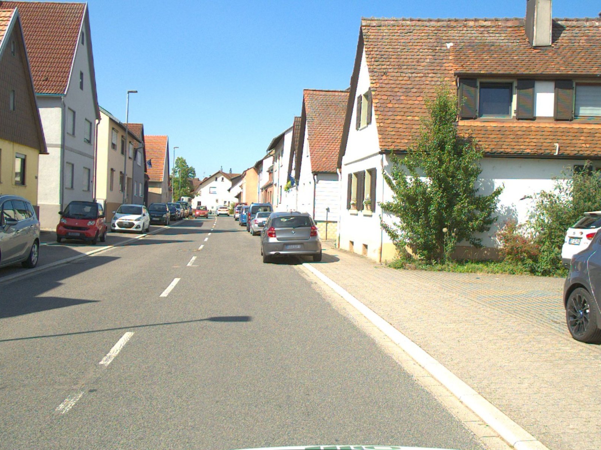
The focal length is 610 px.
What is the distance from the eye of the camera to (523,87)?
695 inches

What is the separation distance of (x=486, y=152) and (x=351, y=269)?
5.28 meters

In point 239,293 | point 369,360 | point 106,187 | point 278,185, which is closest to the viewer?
point 369,360

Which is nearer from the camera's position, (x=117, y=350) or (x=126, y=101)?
(x=117, y=350)

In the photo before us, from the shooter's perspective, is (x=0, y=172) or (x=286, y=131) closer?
(x=0, y=172)

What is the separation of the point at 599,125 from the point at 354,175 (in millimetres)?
8416

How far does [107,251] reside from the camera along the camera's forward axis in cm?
2079

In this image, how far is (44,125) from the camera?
3094 centimetres

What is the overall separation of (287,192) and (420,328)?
41719 mm

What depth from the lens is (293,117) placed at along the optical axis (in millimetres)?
41951

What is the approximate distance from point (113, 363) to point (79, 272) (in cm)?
877

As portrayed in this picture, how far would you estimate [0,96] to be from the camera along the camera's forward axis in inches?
899

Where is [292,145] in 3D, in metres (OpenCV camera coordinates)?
(-0.59, -5.42, 43.46)

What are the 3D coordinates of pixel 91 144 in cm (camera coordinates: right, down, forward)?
(-1290, -472, 3786)

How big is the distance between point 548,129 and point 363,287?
28.6 feet

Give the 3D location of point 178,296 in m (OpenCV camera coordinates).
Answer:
(-2.04, 1.15, 10.30)

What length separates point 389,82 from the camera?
18938mm

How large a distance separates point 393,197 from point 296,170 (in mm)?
20581

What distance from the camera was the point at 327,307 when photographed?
30.2 feet

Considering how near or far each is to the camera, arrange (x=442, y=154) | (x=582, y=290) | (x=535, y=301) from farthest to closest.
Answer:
(x=442, y=154) > (x=535, y=301) > (x=582, y=290)

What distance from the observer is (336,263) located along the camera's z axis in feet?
54.1

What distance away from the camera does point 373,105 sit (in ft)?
64.5
